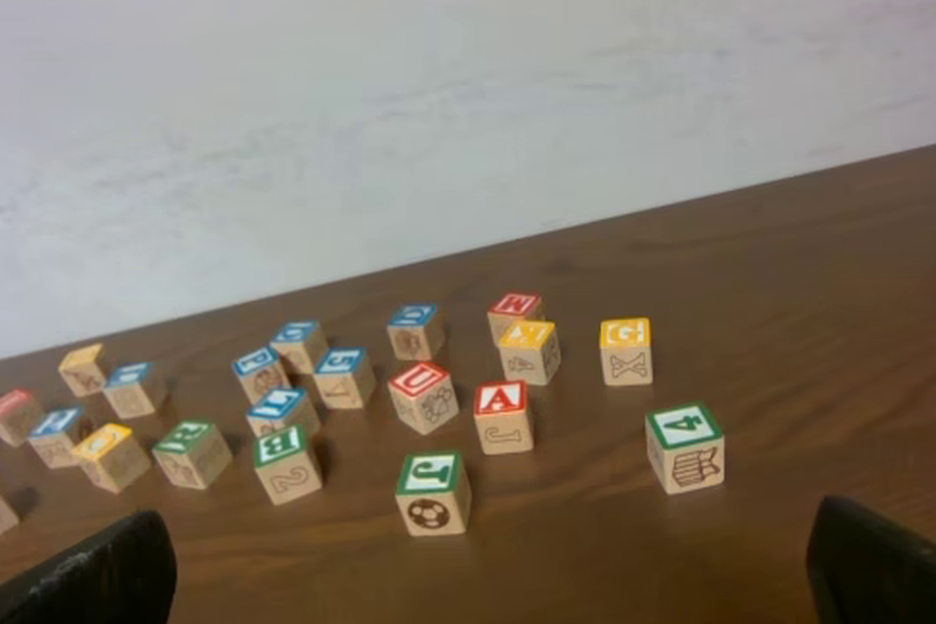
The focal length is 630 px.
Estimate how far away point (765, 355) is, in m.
0.392
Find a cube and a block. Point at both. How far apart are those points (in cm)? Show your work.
Cube: at (286, 465), depth ≈ 35.4 cm
Block: at (684, 432), depth ≈ 30.5 cm
Offset in the image plane ≈ 21.1 cm
Depth offset = 35.4 − 30.5 = 4.9 cm
Straight-line distance = √(offset in the image plane² + depth offset²) = √(21.1² + 4.9²) = 21.7 cm
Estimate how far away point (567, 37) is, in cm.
54.5
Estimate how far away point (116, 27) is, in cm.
50.6
